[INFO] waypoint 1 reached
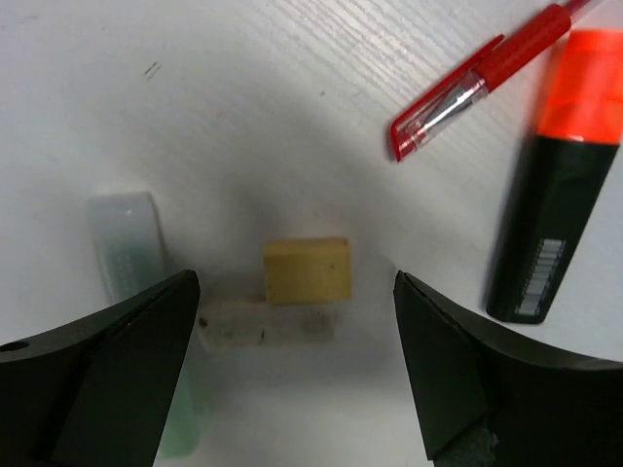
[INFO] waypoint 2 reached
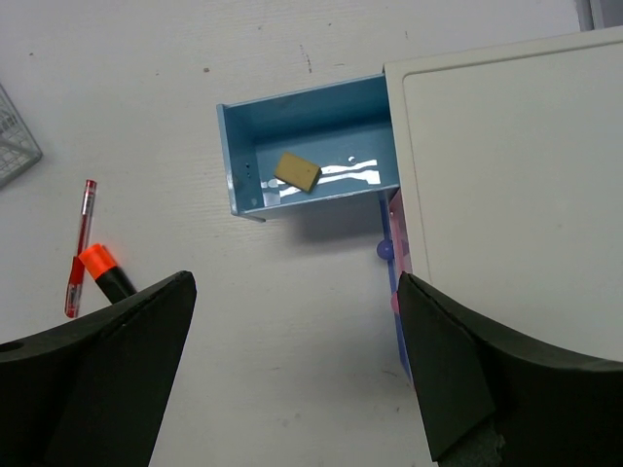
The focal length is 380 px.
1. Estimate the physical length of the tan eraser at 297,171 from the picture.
Approximately 1.4in.
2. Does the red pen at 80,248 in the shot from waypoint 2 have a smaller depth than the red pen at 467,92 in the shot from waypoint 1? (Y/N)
N.
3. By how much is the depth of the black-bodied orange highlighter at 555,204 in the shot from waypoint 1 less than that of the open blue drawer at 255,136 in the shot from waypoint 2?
6.9in.
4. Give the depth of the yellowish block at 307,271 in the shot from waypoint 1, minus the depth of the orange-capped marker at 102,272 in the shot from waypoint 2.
-10.0in.
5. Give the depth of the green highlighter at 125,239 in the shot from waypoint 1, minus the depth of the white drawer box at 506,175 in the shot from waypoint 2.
-3.3in.
